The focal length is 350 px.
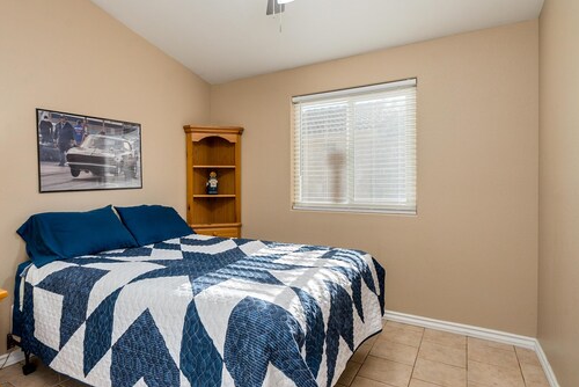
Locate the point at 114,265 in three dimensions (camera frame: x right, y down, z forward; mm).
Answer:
(-1085, 446, 2035)

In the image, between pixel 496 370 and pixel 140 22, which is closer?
pixel 496 370

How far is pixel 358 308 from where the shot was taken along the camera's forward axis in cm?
215

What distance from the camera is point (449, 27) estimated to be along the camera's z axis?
2896 mm

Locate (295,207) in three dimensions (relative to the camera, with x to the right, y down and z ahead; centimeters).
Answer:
(5, 16, 377)

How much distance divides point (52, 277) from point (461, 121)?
3.20m

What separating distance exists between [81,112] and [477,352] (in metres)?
3.61

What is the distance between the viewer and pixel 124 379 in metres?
1.60

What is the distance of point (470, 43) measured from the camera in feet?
9.65

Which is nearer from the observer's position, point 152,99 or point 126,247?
point 126,247

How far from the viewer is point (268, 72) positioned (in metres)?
3.81

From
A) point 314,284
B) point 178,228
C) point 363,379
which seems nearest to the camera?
point 314,284

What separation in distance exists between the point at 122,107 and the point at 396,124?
2.55 meters

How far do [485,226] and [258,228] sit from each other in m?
2.16

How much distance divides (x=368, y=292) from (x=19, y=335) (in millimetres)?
2290

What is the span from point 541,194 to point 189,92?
3.43 meters

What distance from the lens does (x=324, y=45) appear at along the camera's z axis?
3248 millimetres

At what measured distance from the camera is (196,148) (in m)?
4.09

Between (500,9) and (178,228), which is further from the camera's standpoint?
(178,228)

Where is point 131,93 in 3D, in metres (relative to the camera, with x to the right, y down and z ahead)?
(-1.53, -0.97, 3.20)

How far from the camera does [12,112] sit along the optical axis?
2.26m

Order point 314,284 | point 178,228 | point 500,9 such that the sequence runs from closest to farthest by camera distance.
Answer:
point 314,284 → point 500,9 → point 178,228

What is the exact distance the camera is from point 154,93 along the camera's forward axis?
136 inches
